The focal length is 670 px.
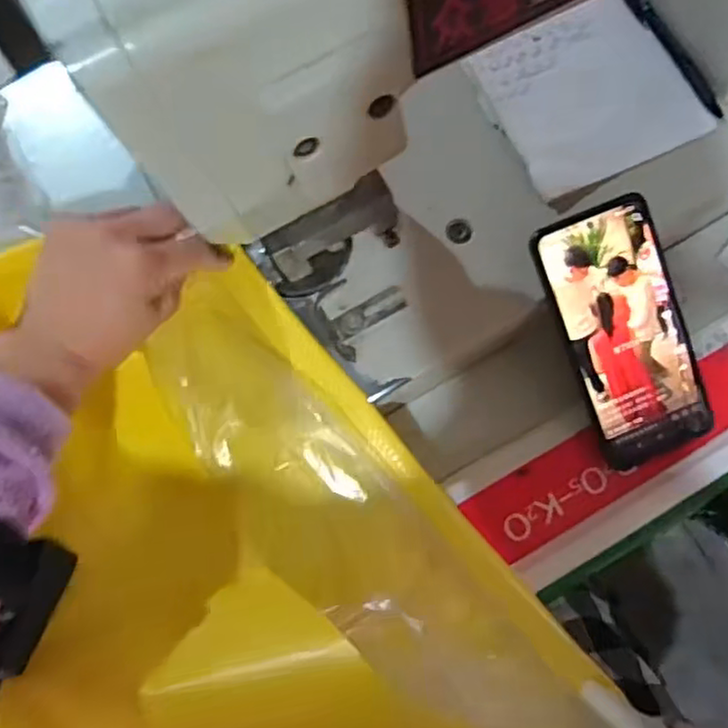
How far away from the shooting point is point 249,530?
0.429 meters

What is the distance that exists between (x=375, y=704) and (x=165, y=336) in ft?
0.844

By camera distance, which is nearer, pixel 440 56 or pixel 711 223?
pixel 440 56

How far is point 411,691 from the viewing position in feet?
1.216

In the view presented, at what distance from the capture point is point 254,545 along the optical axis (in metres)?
0.428

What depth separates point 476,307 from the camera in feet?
1.400

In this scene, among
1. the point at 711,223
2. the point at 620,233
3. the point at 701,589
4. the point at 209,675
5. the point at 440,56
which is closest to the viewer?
the point at 440,56

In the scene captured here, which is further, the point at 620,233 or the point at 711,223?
the point at 711,223

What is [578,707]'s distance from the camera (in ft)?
1.317

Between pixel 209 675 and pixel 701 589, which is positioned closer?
pixel 209 675

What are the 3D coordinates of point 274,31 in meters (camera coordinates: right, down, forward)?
(-0.028, -0.109, 0.229)

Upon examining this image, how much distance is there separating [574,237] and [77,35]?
0.287 metres

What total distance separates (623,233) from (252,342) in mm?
243

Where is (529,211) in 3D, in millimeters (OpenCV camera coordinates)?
(112, -100, 434)

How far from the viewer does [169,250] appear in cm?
39.1

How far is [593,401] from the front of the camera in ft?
1.370

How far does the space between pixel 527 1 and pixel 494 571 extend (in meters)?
0.319

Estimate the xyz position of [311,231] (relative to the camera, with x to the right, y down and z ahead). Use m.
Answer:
(-0.026, -0.071, 0.370)

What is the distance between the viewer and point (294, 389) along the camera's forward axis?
0.423 meters

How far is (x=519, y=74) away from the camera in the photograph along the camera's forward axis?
1.490ft

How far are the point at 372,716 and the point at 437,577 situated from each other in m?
0.084

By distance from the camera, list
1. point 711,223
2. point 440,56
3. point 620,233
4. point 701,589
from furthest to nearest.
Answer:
point 701,589 → point 711,223 → point 620,233 → point 440,56

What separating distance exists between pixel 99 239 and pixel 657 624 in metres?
1.039
